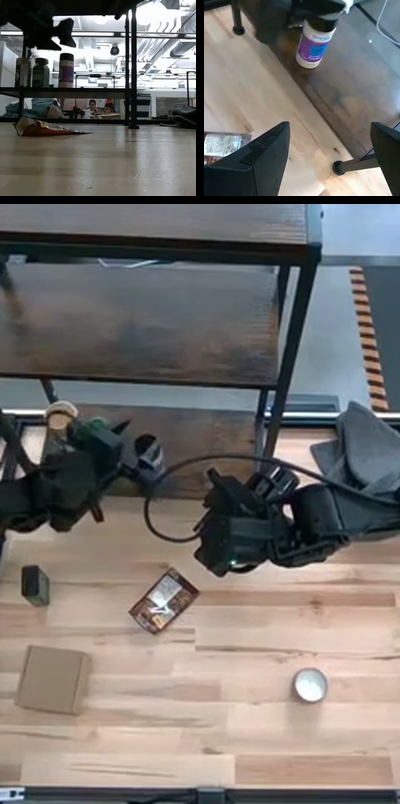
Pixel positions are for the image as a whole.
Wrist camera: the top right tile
Work out how far the gripper fingertips are from the purple-white label located at (315,44).
1: 0.188 m 2: 0.107 m
1
